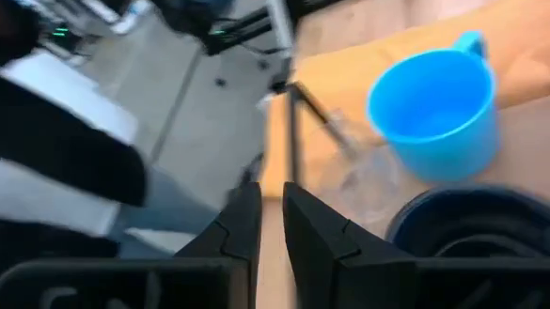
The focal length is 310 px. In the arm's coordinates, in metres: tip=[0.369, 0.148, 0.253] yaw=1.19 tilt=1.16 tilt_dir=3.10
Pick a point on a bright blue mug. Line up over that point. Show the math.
Bright blue mug: pixel (432, 108)
Spot straight below the gripper: (430, 305)
Offset right in the image ~ 0.065 m
Offset up in the image ~ 0.148 m
Image right, in the arm's axes = (cos(yaw), sin(yaw)) = (cos(1.19), sin(1.19)) = (0.372, 0.928)
Image up, in the arm's axes = (-sin(yaw), cos(yaw)) = (-0.928, 0.372)
Move = offset right * image right + offset up * image up = 0.065 * (0.372, 0.928) + 0.148 * (-0.928, 0.372) = (-0.113, 0.115) m
Goal = tip + move = (0.369, 0.148) + (-0.113, 0.115) = (0.256, 0.263) m
Distance to move = sqrt((-0.113)**2 + 0.115**2) = 0.161 m
Lined up already (within 0.02 m)? 0.161 >= 0.02, so no
